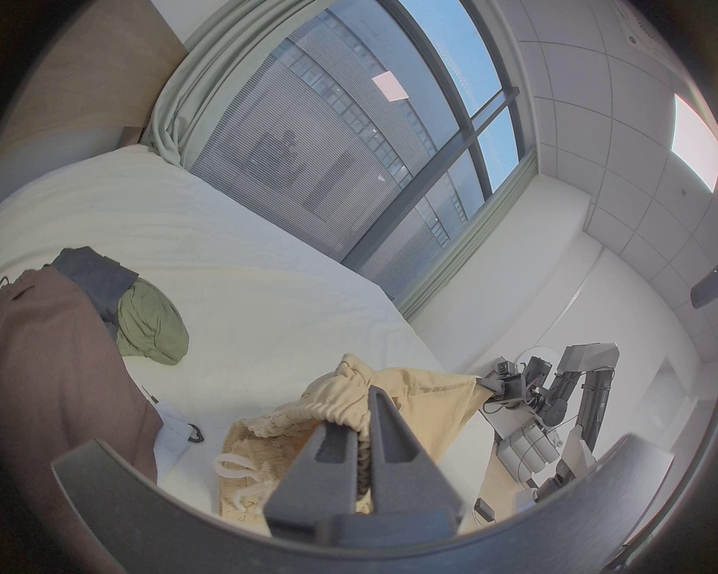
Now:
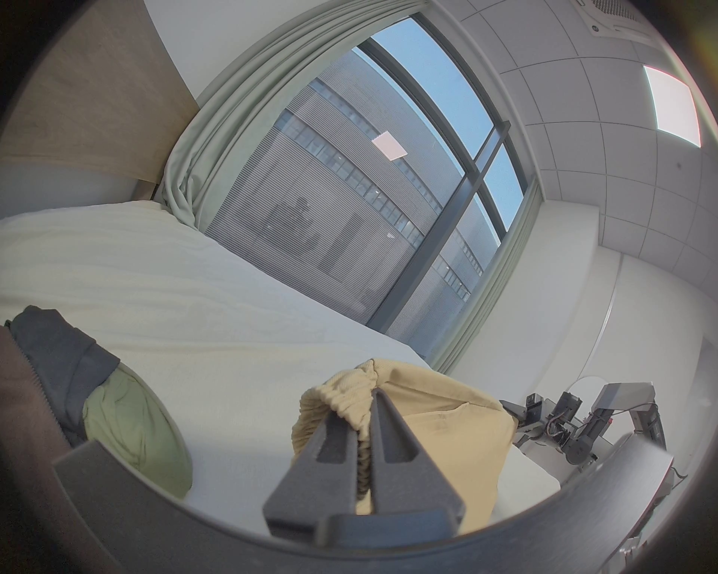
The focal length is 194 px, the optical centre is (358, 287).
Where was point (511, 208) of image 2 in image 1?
[504, 170]
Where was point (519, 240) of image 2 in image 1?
[504, 203]
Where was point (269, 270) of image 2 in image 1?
[253, 204]
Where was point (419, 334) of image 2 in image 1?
[392, 274]
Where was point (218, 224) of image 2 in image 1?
[201, 160]
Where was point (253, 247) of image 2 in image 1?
[237, 181]
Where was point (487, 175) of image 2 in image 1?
[482, 134]
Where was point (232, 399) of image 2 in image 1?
[219, 302]
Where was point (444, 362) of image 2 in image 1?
[412, 304]
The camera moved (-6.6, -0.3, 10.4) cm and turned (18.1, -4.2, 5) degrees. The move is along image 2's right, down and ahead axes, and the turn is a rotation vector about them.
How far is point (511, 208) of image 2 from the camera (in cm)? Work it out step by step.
In image 1: (504, 170)
Lens distortion: too large to triangulate
Depth by eye ~ 176.2 cm
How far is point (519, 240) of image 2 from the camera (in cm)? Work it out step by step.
In image 1: (504, 203)
Lens distortion: too large to triangulate
Depth by eye ~ 170.8 cm
